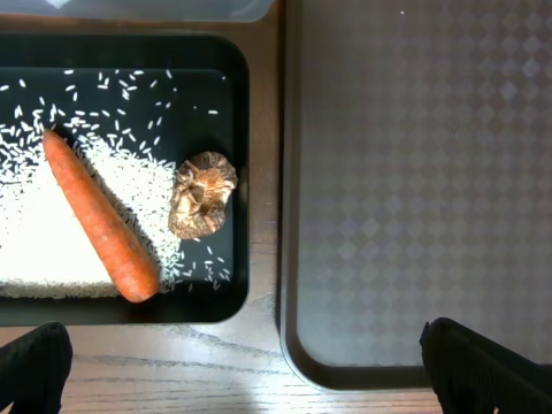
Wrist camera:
camera range to point (204, 70): 10.7 inches
measured distance point (37, 315) to point (543, 230): 15.4 inches
point (543, 230) depth value: 12.3 inches
closer one (point (17, 132), point (457, 200)): Point (17, 132)
